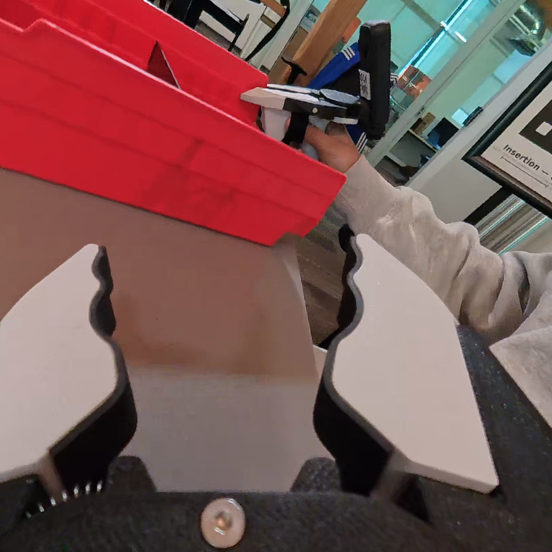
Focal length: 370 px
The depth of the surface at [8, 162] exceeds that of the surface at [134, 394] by 4 cm.
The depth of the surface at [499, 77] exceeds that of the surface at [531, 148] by 374 cm.
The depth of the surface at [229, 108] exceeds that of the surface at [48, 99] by 25 cm.
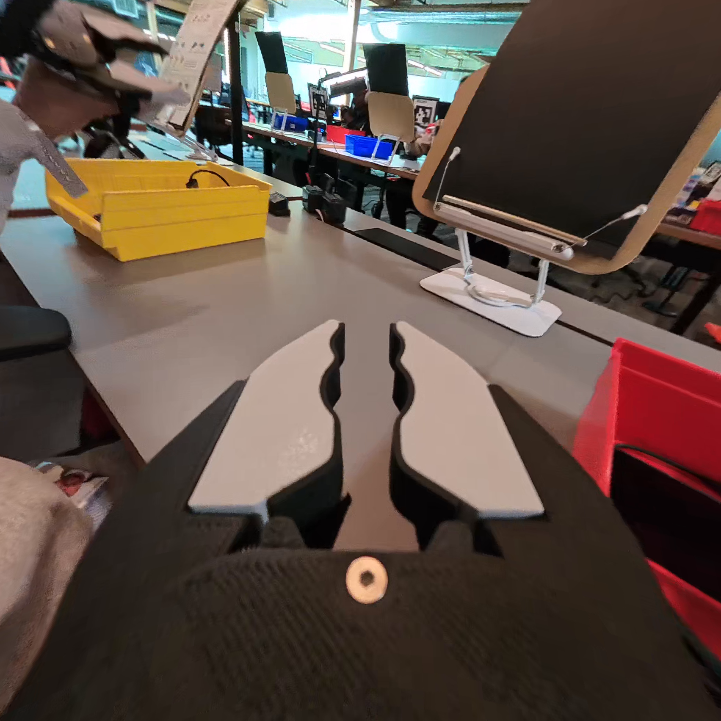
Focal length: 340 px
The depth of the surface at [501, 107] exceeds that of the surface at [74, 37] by 12 cm.
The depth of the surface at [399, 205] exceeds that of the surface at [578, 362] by 199 cm.
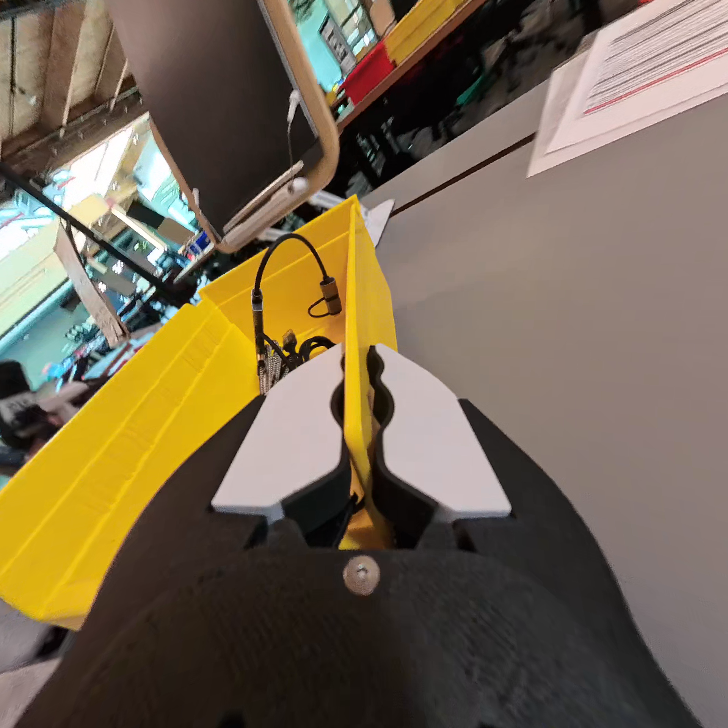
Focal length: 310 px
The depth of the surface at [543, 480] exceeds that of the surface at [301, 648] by 3 cm.
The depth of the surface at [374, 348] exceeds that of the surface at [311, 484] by 5 cm.
